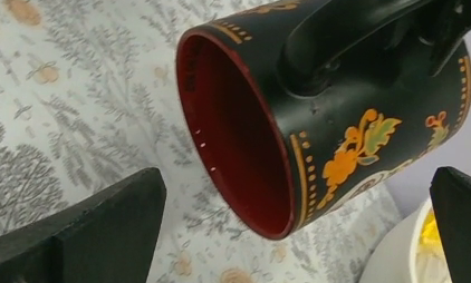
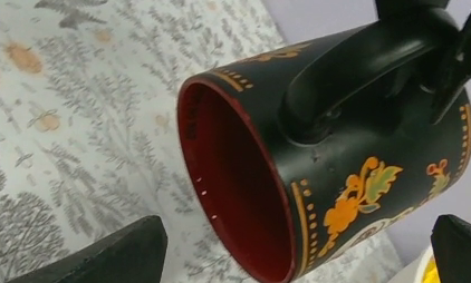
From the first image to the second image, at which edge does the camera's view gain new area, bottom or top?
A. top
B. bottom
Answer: A
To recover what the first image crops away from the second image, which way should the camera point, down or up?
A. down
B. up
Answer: B
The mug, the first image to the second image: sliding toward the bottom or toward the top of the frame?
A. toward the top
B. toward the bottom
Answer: B
